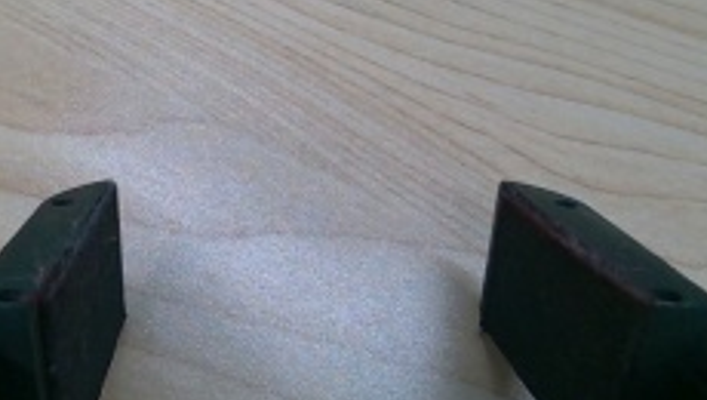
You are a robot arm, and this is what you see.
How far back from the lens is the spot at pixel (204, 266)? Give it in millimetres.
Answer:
113 mm
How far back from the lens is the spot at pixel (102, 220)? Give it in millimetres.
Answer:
83 mm
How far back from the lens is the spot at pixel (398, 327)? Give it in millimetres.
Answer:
112 mm
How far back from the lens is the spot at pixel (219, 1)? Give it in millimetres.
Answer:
143 mm
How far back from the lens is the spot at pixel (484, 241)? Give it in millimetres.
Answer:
123 mm
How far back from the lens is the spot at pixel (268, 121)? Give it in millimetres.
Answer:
129 mm
